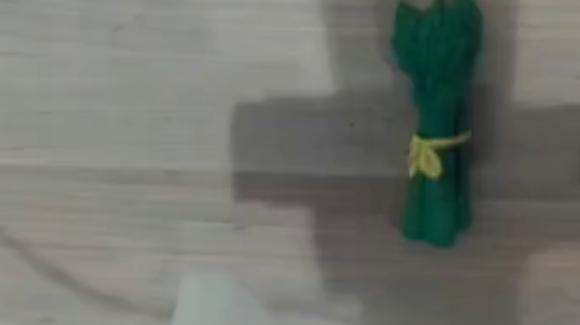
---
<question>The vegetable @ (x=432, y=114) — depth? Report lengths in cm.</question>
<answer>23.4 cm</answer>
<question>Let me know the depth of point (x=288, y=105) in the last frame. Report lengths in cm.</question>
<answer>26.3 cm</answer>
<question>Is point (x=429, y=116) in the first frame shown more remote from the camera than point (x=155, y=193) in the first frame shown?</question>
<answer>No</answer>
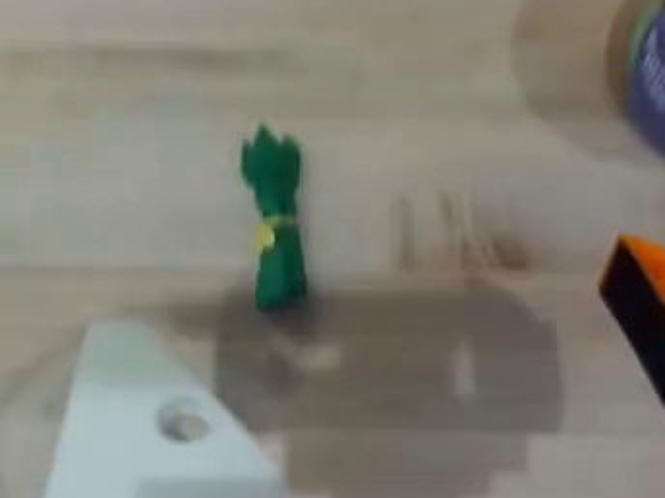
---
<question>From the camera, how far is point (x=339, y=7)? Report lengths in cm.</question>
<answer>45.9 cm</answer>
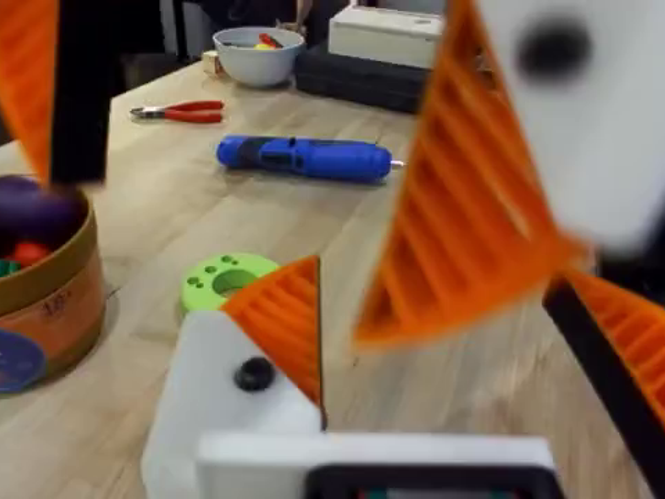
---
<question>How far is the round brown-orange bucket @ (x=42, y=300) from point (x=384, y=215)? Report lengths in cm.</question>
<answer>34.5 cm</answer>
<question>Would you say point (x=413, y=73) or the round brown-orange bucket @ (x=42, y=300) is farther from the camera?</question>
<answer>Point (x=413, y=73)</answer>
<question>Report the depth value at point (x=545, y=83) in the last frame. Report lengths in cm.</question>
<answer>9.3 cm</answer>
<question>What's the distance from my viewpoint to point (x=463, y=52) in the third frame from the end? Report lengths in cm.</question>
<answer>22.7 cm</answer>
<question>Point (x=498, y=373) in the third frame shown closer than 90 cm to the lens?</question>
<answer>Yes</answer>
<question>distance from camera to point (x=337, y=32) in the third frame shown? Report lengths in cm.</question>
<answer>81.8 cm</answer>
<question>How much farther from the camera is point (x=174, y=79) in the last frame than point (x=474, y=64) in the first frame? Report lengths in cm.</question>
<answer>63.5 cm</answer>
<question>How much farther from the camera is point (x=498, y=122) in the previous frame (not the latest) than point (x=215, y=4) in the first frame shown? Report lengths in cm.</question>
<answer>18.4 cm</answer>
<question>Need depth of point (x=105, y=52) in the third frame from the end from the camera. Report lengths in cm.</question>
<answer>26.3 cm</answer>
